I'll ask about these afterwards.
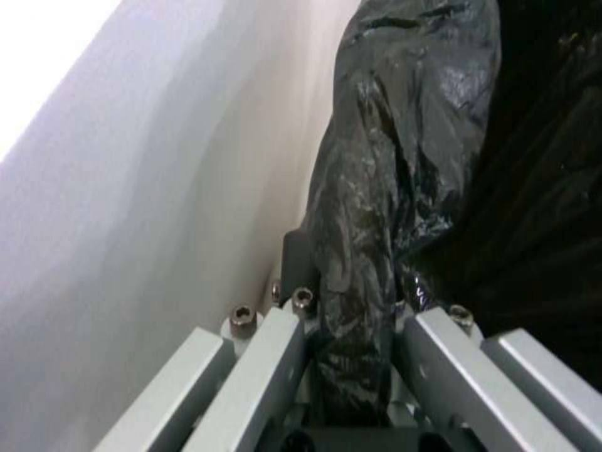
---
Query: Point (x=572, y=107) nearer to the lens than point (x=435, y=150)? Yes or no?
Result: no
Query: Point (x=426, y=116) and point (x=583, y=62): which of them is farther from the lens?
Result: point (x=583, y=62)
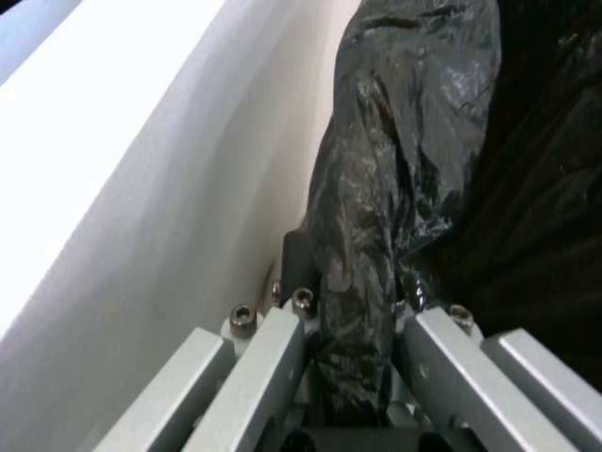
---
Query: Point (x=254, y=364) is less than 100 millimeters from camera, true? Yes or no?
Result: yes
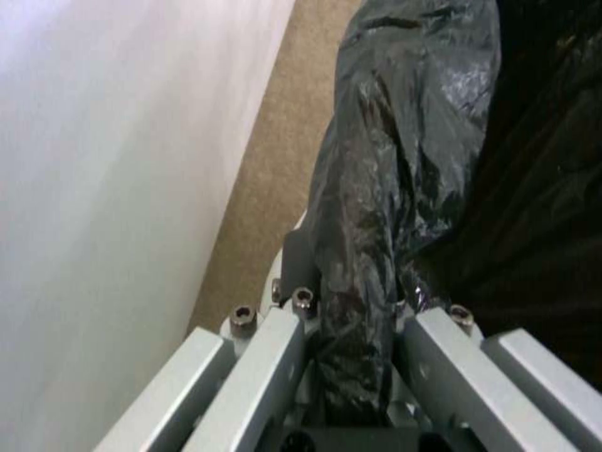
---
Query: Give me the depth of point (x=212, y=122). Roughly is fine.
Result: 314 millimeters
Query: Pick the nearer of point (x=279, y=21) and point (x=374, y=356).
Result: point (x=374, y=356)
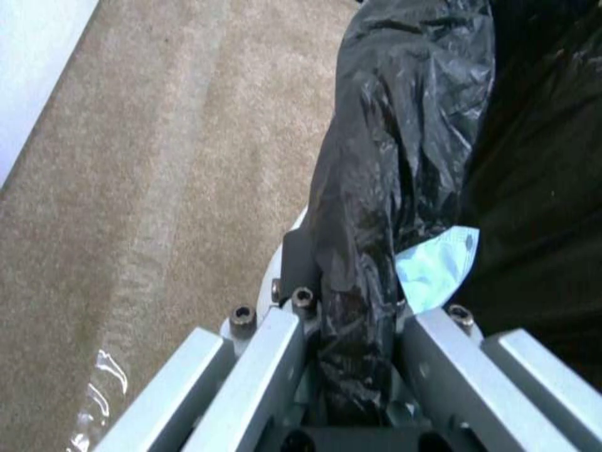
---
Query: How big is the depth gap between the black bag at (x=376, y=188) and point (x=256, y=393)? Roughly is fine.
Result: 27 millimeters
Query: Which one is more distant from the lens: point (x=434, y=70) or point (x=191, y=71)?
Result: point (x=191, y=71)
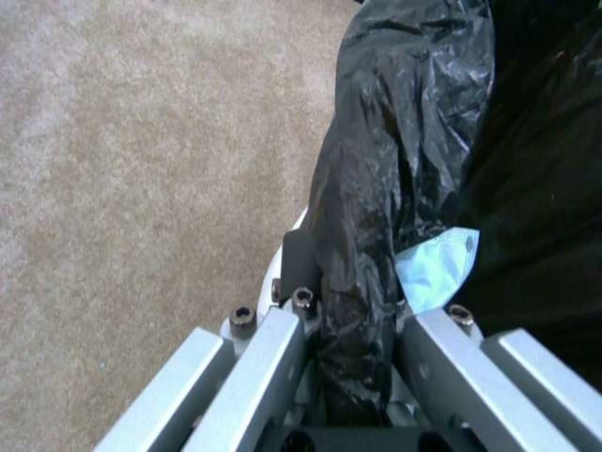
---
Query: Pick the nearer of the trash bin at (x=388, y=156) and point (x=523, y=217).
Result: the trash bin at (x=388, y=156)
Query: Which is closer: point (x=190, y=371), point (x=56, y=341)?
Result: point (x=190, y=371)
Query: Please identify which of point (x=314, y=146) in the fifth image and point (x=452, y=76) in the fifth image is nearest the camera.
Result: point (x=452, y=76) in the fifth image
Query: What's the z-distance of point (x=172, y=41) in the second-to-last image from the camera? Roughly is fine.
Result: 573 millimeters
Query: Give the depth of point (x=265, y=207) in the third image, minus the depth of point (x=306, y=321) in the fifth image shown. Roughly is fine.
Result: 402 millimeters
